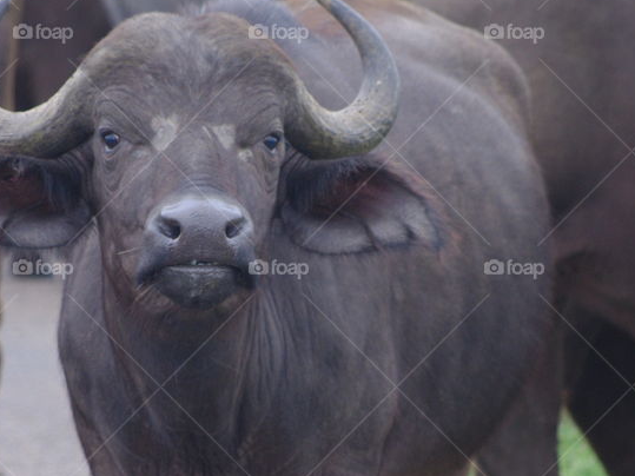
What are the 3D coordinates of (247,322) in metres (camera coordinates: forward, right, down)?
(9.31, -0.19, 0.23)

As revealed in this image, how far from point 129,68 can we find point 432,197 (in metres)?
1.12

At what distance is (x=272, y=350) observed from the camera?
943cm

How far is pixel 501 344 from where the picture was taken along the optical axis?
37.0 feet

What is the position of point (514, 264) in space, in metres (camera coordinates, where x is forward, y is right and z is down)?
(11.43, 0.66, 0.09)

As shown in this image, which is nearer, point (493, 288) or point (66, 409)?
point (493, 288)

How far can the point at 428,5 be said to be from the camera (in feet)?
45.3

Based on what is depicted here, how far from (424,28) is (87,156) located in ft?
9.84

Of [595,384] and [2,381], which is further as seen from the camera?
[2,381]

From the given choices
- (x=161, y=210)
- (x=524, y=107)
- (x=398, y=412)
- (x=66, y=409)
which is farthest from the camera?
(x=66, y=409)

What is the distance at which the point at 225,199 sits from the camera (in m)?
8.36

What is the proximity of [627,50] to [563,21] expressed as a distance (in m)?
0.33

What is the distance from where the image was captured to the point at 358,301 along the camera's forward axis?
32.1 feet

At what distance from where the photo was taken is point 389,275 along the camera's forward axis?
10232 millimetres

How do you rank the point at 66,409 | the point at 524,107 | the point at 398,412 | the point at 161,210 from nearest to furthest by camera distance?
the point at 161,210
the point at 398,412
the point at 524,107
the point at 66,409

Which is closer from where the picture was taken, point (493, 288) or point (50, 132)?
point (50, 132)

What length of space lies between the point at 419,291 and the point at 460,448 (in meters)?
0.79

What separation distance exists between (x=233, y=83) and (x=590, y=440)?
18.0 ft

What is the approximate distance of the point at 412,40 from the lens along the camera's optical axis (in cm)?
1192

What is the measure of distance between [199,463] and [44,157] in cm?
96

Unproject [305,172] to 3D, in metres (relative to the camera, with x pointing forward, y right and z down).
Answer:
(9.49, -0.03, -0.18)

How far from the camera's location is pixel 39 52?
24086 mm

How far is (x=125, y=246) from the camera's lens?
8.86 meters
